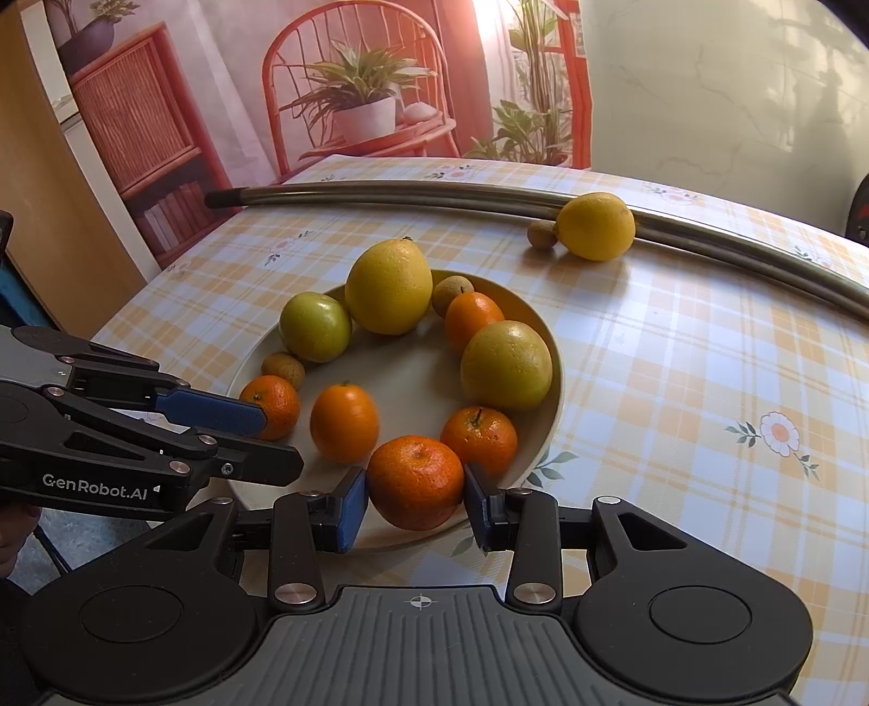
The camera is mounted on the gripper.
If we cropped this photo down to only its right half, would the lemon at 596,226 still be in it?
yes
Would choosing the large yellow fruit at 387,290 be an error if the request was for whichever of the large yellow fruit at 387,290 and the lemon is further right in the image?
yes
